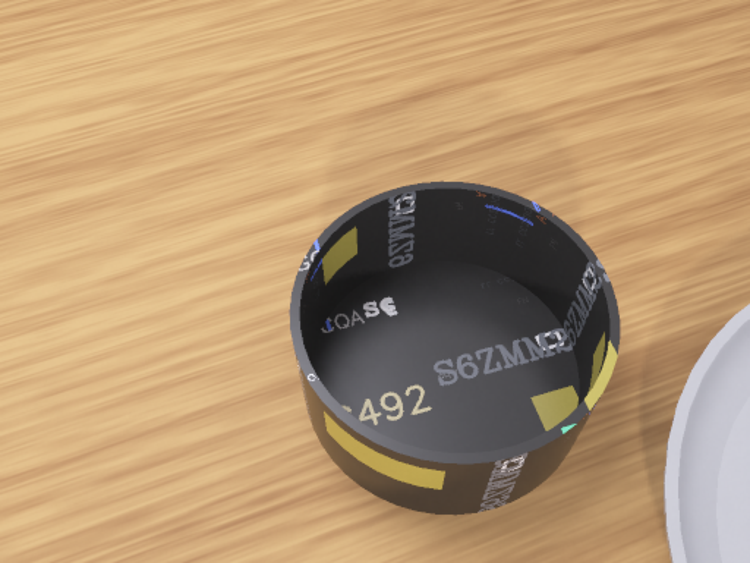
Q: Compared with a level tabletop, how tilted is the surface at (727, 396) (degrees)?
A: Roughly 29 degrees.
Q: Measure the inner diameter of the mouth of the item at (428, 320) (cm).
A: Roughly 9.6 cm.
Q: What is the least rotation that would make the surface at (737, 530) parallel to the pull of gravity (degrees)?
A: Roughly 90 degrees.
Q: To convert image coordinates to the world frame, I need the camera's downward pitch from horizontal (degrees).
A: Roughly 56 degrees.
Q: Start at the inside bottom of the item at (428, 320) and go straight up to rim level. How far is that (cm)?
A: Roughly 4.3 cm.
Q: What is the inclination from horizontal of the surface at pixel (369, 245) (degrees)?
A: Roughly 90 degrees.
